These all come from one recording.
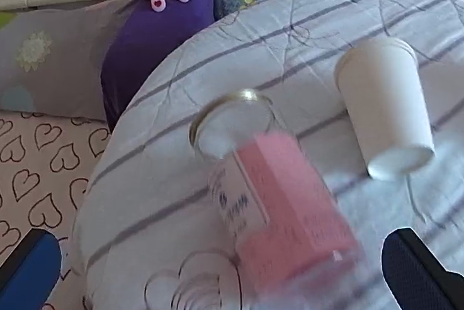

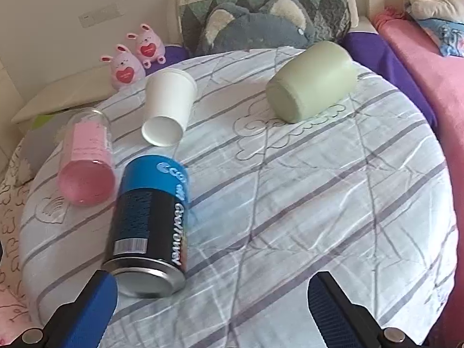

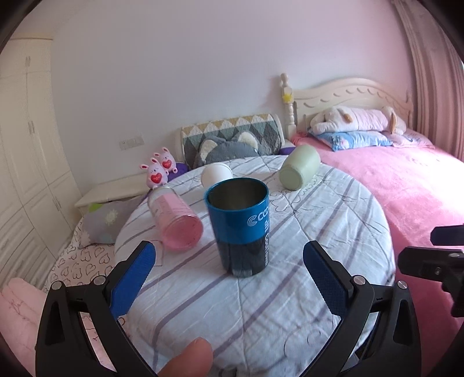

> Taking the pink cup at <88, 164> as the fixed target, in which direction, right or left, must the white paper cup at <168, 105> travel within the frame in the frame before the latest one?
Left
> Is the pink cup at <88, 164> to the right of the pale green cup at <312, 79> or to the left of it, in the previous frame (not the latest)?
Left
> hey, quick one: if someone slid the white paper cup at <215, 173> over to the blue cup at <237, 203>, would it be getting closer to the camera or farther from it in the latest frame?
Closer
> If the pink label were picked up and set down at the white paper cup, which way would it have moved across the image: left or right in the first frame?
Right
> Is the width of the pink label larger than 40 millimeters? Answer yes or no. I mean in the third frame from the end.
Yes
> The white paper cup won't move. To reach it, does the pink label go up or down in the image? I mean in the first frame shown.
Up
